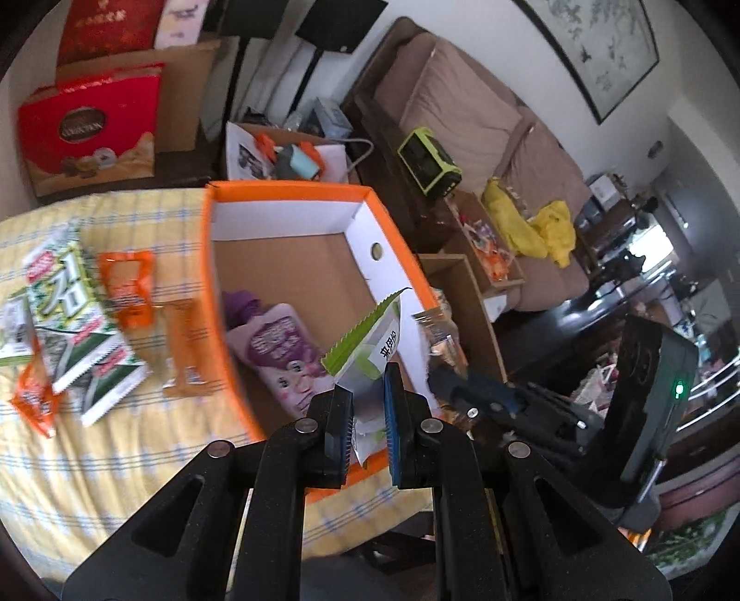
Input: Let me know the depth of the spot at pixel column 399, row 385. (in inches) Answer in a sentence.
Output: From where the picture was taken, the spot at pixel column 399, row 385 is about 4.0 in away.
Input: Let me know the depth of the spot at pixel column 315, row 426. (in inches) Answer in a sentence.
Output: From where the picture was taken, the spot at pixel column 315, row 426 is about 3.1 in away.
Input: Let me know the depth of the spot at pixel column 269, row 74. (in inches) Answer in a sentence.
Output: From where the picture was taken, the spot at pixel column 269, row 74 is about 27.0 in away.
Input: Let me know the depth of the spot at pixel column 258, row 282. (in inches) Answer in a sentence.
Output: From where the picture was taken, the spot at pixel column 258, row 282 is about 10.3 in away.
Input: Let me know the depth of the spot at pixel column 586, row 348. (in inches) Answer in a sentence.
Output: From where the picture was taken, the spot at pixel column 586, row 348 is about 67.0 in away.
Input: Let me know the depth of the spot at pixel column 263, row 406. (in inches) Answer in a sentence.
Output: From where the picture was taken, the spot at pixel column 263, row 406 is about 8.2 in away.
